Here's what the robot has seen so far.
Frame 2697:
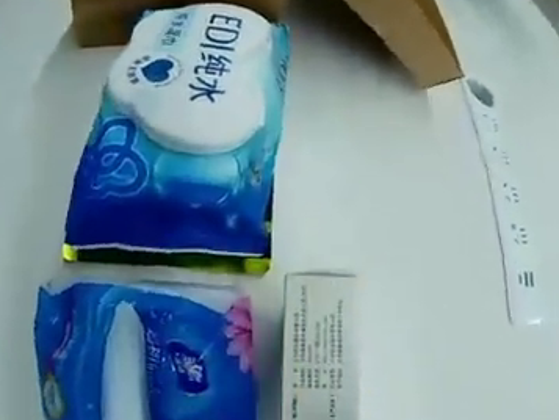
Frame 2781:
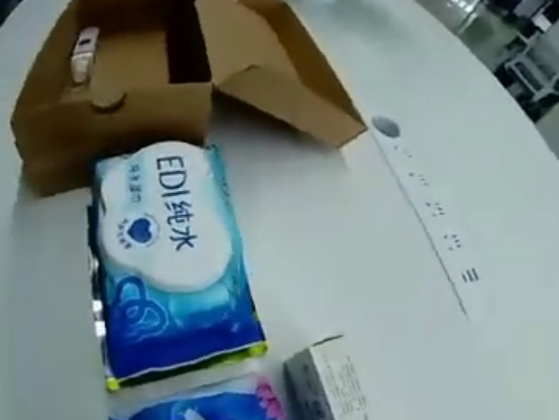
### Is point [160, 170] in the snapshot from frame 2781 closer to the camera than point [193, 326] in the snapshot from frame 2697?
no

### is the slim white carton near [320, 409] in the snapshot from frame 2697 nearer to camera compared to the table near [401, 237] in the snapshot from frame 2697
yes

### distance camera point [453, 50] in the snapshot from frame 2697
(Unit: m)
0.252

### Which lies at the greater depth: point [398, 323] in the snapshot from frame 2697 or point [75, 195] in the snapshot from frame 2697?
point [398, 323] in the snapshot from frame 2697

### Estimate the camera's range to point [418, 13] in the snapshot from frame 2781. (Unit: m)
0.874

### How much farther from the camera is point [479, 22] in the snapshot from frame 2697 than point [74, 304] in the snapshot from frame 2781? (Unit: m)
0.208

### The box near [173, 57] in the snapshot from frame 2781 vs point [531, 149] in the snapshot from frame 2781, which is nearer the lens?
box near [173, 57] in the snapshot from frame 2781

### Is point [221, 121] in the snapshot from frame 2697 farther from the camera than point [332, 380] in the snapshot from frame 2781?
no

